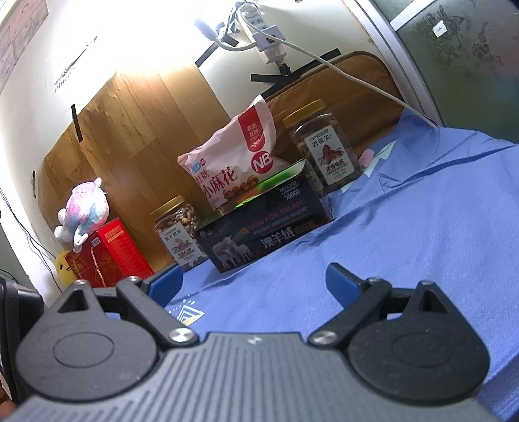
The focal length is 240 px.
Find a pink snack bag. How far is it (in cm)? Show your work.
Position in the image: (236, 158)
Endpoints: (199, 186), (275, 129)
Size in pixels = √((275 - 199)² + (186 - 129)²) = 95 px
True size ≈ 19.9 cm
Distance from the camera = focal length · true size / size in pixels = 240 · 19.9 / 95 = 50.3 cm
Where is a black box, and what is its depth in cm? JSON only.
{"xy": [289, 204], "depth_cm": 31.6}
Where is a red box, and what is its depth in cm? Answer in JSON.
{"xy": [109, 257], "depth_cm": 50.2}
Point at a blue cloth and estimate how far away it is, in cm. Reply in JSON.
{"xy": [435, 211], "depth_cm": 18.7}
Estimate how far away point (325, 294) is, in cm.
19.5
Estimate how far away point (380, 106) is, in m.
0.47
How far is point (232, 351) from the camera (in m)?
0.05
